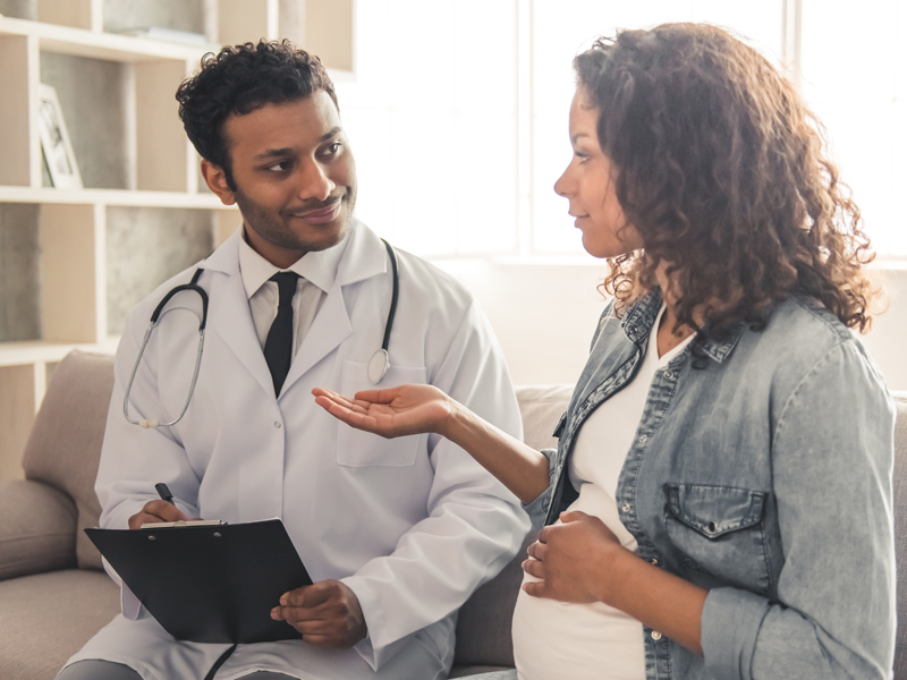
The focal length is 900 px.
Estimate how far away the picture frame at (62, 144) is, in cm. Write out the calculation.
Edges: (39, 84), (69, 188)
Actual size ≈ 33.5 cm
Size in the image = √((69 − 39)² + (188 − 84)²) = 108 px
Depth = focal length × actual size / size in the image = 900 × 33.5 / 108 = 279.2 cm
